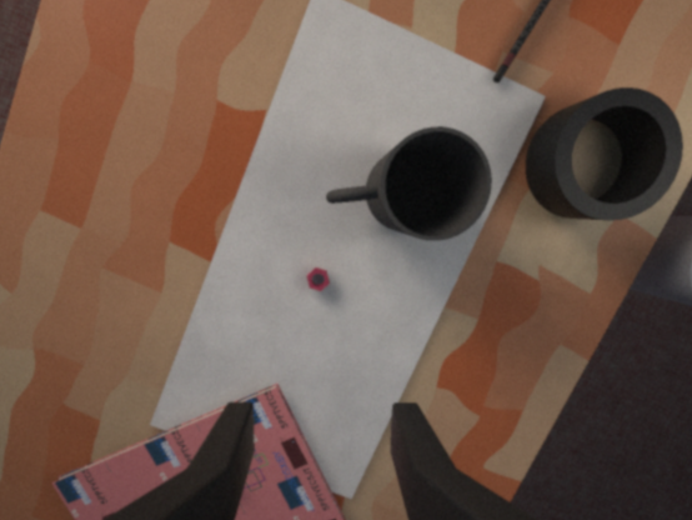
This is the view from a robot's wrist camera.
Of the two, the nut at <321, 285> and pixel <4, 25>, which one is farther back?
A) the nut at <321, 285>
B) pixel <4, 25>
Answer: B) pixel <4, 25>
Of the two, pixel <652, 344> and the pen at <528, 26>, which one is farther back?
A) pixel <652, 344>
B) the pen at <528, 26>
Answer: A) pixel <652, 344>
Give me the direct distance from the nut at <321, 285> to the pen at <528, 26>.
A) 42.9 centimetres
B) 28.5 centimetres
Answer: B) 28.5 centimetres
The book at <270, 499> is how far from the camera?
A) 79.5 centimetres
B) 38.6 centimetres
Answer: B) 38.6 centimetres
Please report the distance between the lens and the mug at <426, 185>.
A) 35.9 centimetres
B) 22.3 centimetres
Answer: A) 35.9 centimetres
